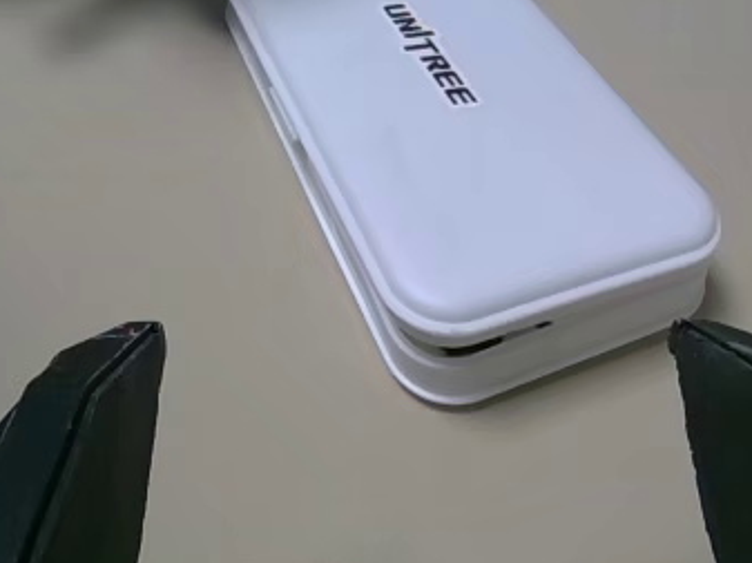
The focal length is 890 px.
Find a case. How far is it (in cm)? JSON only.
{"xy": [514, 231], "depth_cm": 21.1}
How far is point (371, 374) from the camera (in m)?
0.22
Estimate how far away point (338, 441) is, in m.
0.21
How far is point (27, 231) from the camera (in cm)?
26.0
